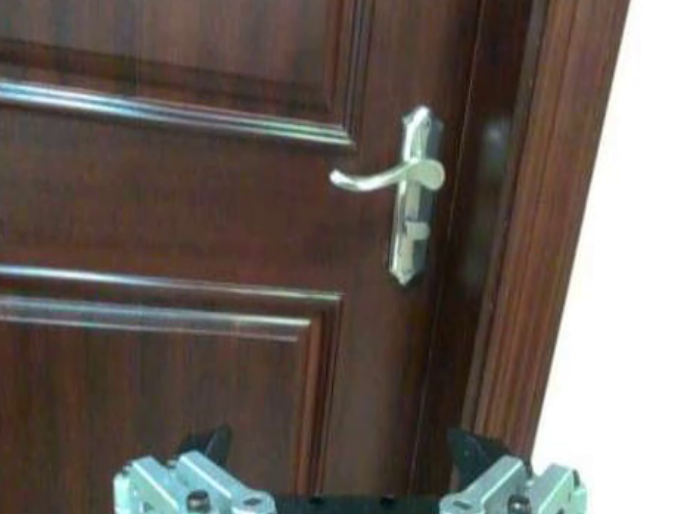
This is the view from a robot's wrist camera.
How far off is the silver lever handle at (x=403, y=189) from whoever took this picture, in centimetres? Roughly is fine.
55 centimeters
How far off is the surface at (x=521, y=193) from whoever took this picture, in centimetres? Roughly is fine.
47 centimeters
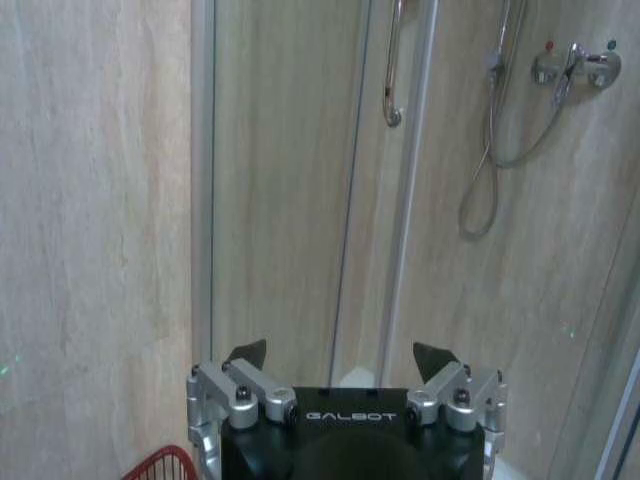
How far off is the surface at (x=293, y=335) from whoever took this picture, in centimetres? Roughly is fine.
98 centimeters
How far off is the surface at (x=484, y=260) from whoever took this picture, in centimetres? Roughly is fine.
114 centimeters
